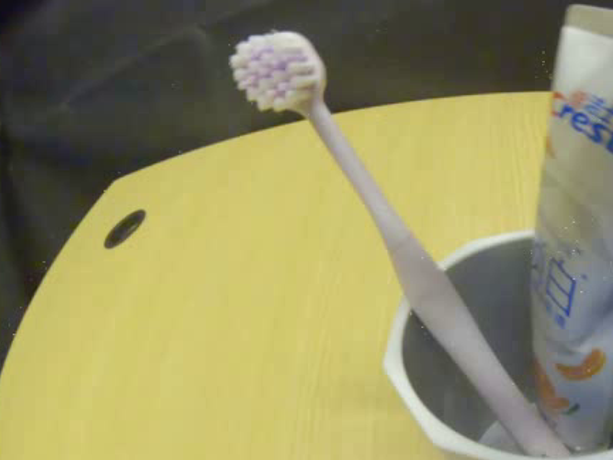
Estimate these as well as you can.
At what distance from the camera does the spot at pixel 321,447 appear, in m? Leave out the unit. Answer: 0.212
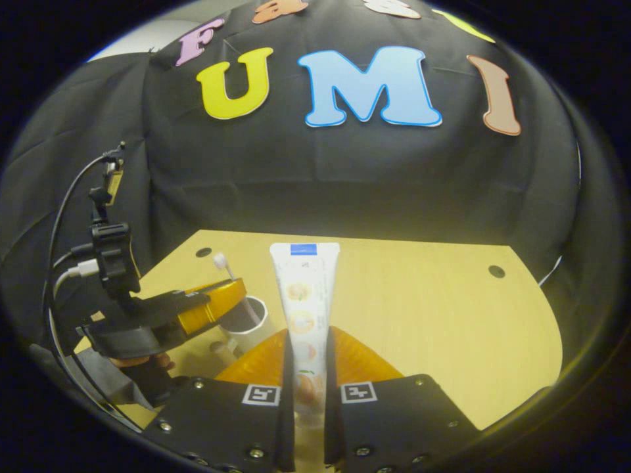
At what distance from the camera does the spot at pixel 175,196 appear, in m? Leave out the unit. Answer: 0.781
